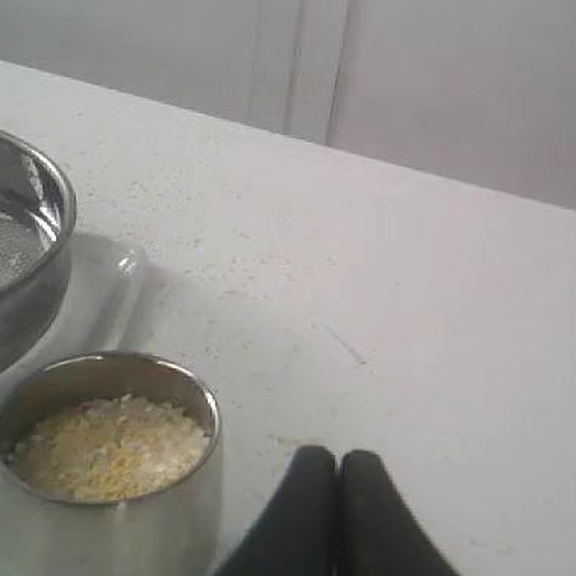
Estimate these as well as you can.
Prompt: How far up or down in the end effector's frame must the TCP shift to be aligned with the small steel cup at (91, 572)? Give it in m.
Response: 0.074 m down

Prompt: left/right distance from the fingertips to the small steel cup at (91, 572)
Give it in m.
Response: 0.069 m left

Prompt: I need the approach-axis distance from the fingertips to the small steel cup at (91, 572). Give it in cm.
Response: approximately 7.5 cm

